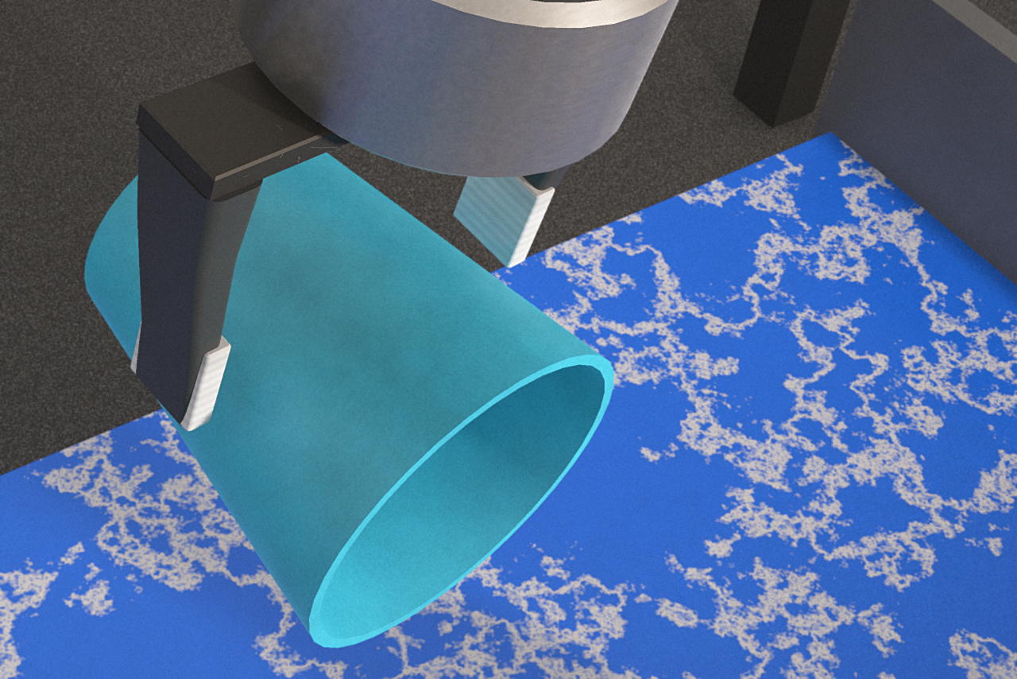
What's the depth of the spot at pixel (159, 378) in this frame?
[A] 39.4 centimetres
[B] 94.9 centimetres
[C] 61.1 centimetres
[D] 25.4 centimetres
[A] 39.4 centimetres

distance camera the cup near (369, 397)
[A] 65.0 centimetres
[B] 39.2 centimetres
[B] 39.2 centimetres

Report the depth value at the spot at pixel (526, 490).
[A] 82.8 centimetres
[B] 46.6 centimetres
[B] 46.6 centimetres

Tell me the distance between the camera and the spot at pixel (40, 86).
[A] 203.1 centimetres
[B] 127.1 centimetres
[A] 203.1 centimetres

Distance from camera: which is greater, the spot at pixel (411, 175) or the spot at pixel (597, 409)?
[A] the spot at pixel (411, 175)
[B] the spot at pixel (597, 409)
[A] the spot at pixel (411, 175)

Can you tell how much farther the camera is from the spot at pixel (366, 151) than from the spot at pixel (423, 114)?
[A] 258.1 centimetres
[B] 594.2 centimetres
[C] 170.1 centimetres
[D] 391.6 centimetres
[C] 170.1 centimetres

How far apart, point to point, are the cup near (369, 397) and the spot at pixel (411, 175)?
[A] 104.3 centimetres
[B] 163.9 centimetres
[C] 66.4 centimetres
[D] 257.6 centimetres
[B] 163.9 centimetres

